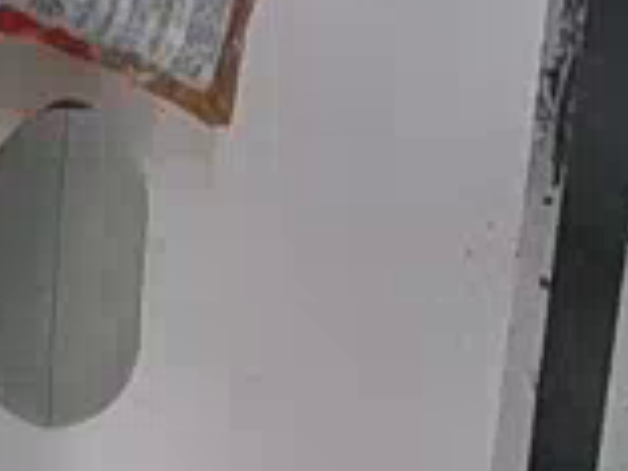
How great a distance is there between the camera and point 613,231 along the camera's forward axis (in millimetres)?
2266

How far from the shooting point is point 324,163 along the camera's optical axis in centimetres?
42.3

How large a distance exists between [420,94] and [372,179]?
0.055m

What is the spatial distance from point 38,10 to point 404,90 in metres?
0.240

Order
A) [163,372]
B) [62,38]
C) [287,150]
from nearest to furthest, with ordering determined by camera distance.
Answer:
[62,38] < [163,372] < [287,150]

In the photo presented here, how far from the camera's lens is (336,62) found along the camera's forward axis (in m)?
0.424

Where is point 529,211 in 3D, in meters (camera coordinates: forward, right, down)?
(1.989, 0.440, -0.049)

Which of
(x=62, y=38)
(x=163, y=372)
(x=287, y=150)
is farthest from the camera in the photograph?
(x=287, y=150)

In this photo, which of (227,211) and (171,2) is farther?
(227,211)

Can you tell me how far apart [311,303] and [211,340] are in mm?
63

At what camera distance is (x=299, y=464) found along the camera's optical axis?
0.428 metres

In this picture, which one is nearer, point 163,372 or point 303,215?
point 163,372

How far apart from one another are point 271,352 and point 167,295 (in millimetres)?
69

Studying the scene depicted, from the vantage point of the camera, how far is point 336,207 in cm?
43.2

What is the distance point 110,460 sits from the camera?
0.346m

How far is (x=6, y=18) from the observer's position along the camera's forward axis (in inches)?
10.08

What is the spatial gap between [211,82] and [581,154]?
190.6cm

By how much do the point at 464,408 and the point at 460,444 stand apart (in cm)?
2.1

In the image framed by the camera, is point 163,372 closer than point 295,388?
Yes

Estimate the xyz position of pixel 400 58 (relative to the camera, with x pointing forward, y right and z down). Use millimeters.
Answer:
(457, 40, -88)

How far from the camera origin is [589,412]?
227.0cm

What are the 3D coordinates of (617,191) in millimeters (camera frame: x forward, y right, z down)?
(2258, 697, -102)

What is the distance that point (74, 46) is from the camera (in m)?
0.280
